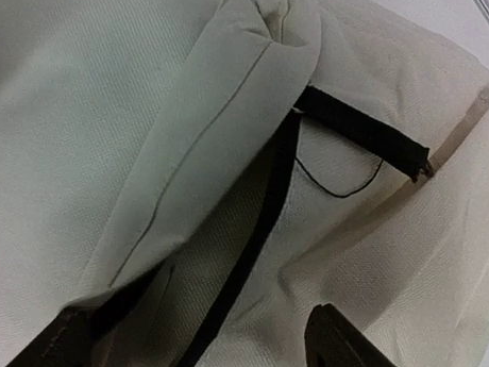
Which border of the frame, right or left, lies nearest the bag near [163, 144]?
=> left
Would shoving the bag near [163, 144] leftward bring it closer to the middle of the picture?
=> no
